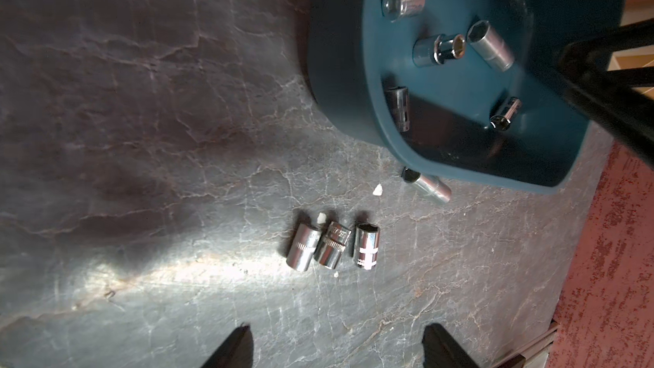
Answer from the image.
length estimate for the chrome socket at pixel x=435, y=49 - 3 cm
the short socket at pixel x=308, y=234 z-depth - 15 cm
